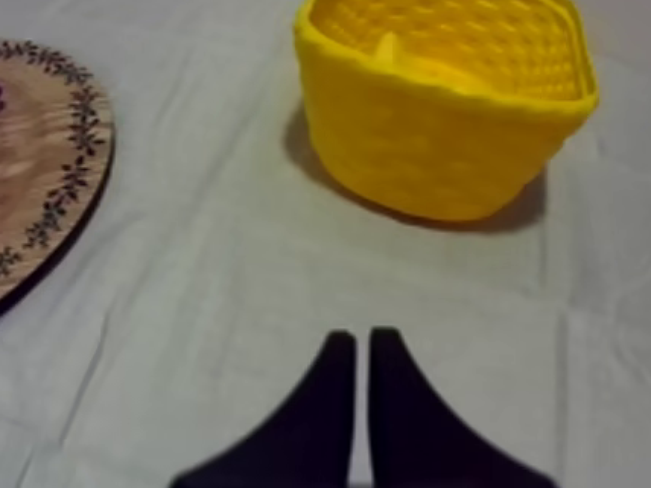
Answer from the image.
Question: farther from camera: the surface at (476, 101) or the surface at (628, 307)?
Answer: The farther one is the surface at (628, 307).

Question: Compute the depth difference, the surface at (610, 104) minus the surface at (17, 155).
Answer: by 15.6 centimetres

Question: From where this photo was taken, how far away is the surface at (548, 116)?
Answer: The camera is 28.4 centimetres from the surface at (548, 116).

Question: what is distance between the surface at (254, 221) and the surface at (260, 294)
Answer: Around 5.3 centimetres, point to point.

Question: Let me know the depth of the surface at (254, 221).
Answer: 34.8 centimetres.

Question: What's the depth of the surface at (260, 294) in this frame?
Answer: Looks like 31.5 centimetres.

